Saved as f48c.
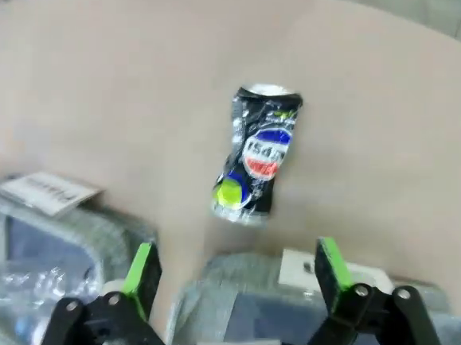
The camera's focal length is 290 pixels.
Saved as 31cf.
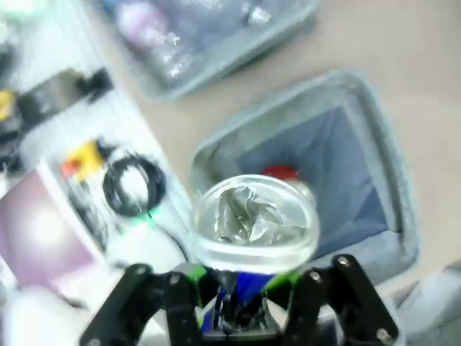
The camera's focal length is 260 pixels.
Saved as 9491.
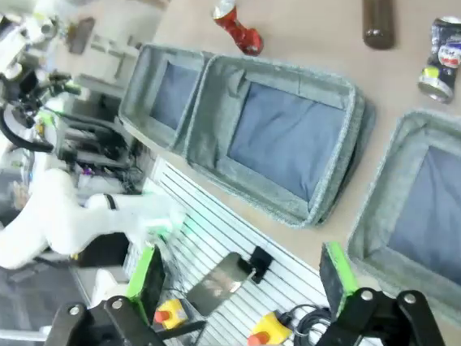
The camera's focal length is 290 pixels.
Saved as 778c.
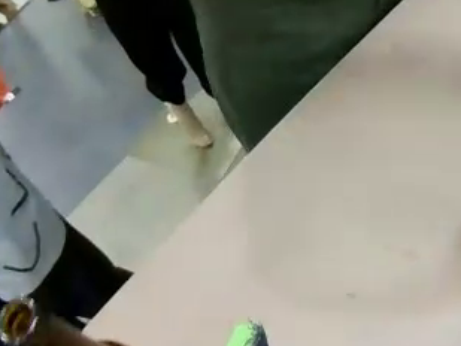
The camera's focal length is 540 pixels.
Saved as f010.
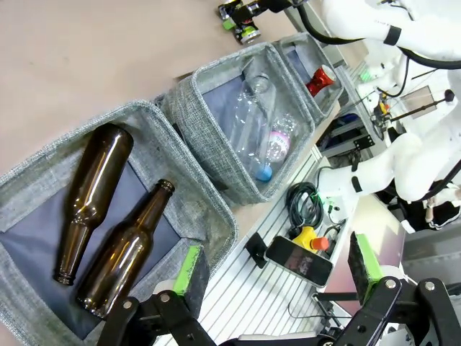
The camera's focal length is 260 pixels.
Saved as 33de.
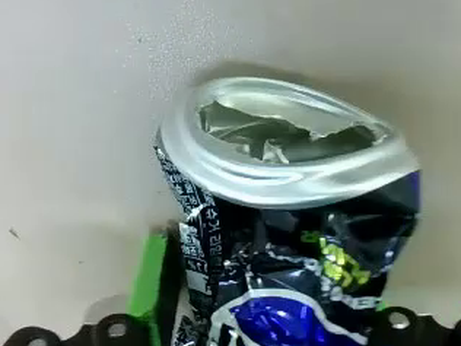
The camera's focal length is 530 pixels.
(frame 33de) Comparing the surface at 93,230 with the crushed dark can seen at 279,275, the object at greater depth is the surface at 93,230.
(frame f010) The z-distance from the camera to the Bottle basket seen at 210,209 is thirty-six centimetres.
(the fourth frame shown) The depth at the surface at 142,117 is two hundred four centimetres.
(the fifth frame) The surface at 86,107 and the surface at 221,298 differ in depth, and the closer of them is the surface at 86,107.
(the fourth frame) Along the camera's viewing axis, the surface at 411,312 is thirty-eight centimetres out.
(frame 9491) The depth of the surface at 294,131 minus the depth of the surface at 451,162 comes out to eighteen centimetres.
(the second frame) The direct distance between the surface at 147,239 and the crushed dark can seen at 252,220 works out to forty-seven centimetres.
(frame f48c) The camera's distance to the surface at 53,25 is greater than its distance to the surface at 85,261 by six centimetres.
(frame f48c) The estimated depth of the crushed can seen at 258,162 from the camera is twenty-six centimetres.
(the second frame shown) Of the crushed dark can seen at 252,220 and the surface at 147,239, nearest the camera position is the crushed dark can seen at 252,220.
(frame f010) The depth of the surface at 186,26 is forty-nine centimetres.
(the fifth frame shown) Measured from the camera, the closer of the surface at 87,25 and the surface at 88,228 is the surface at 88,228.
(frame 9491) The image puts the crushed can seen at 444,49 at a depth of thirty-one centimetres.
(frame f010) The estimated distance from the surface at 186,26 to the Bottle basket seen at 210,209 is thirty-nine centimetres.
